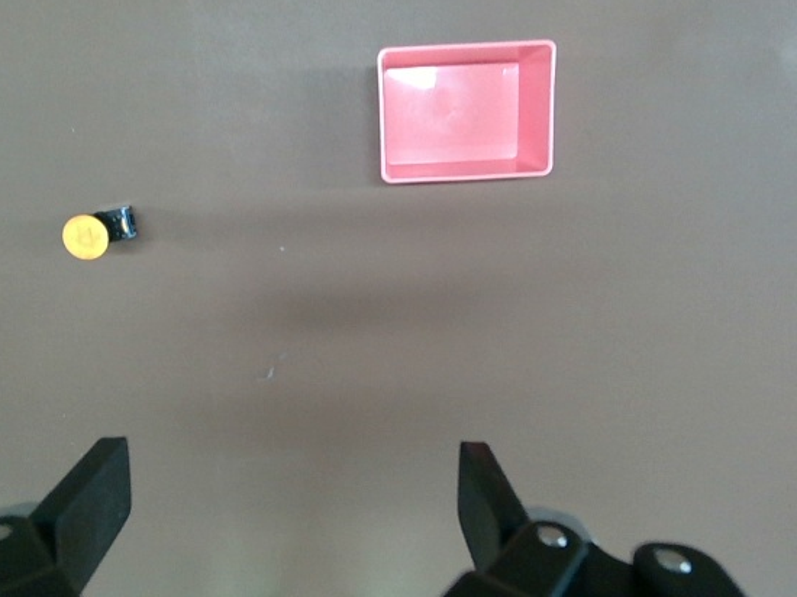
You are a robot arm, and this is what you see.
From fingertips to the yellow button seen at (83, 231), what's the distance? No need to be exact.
38 cm

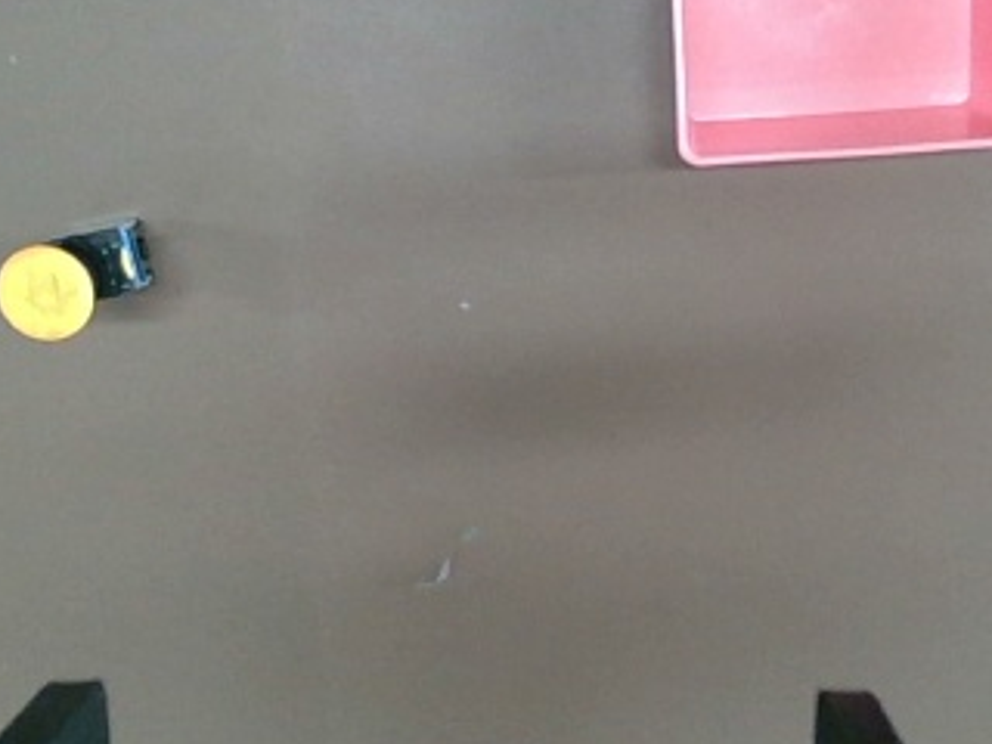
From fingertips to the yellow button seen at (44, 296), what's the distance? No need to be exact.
37 cm

